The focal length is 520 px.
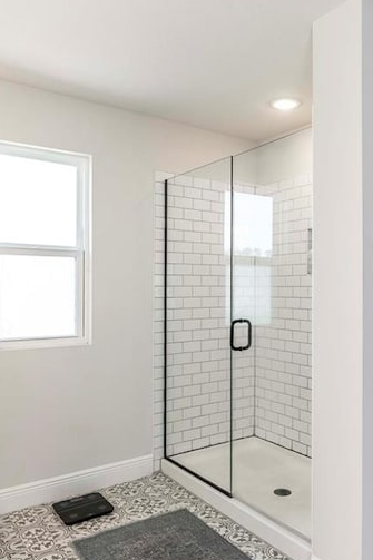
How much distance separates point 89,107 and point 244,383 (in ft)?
6.81

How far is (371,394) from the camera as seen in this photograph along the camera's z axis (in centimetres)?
206

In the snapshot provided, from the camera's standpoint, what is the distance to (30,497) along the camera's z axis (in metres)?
3.25

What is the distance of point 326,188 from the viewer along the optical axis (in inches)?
84.9

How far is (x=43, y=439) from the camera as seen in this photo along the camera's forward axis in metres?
3.30

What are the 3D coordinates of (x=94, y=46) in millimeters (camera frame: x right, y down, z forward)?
(-454, -1164, 2532)

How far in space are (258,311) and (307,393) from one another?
60 cm

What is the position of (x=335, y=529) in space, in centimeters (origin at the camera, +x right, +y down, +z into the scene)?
(63, 103, 219)

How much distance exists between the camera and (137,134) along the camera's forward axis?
3.54 metres

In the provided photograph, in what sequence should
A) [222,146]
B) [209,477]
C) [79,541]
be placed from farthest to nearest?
[222,146]
[209,477]
[79,541]

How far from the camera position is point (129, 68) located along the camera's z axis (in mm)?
2779

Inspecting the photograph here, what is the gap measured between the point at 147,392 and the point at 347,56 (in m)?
2.55

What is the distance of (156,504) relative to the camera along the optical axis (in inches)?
127

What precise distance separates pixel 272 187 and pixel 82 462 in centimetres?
211

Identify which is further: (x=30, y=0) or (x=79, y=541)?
(x=79, y=541)

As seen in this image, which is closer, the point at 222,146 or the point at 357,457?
the point at 357,457

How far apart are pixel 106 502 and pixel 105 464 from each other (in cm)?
33

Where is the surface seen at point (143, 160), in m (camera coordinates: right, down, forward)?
(-0.29, -0.84, 3.58)

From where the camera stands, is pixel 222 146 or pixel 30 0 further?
pixel 222 146

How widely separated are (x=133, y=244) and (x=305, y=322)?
4.16ft

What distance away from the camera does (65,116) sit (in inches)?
128

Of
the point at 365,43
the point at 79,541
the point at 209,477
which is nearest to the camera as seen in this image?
the point at 365,43

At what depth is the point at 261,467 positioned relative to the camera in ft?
11.1
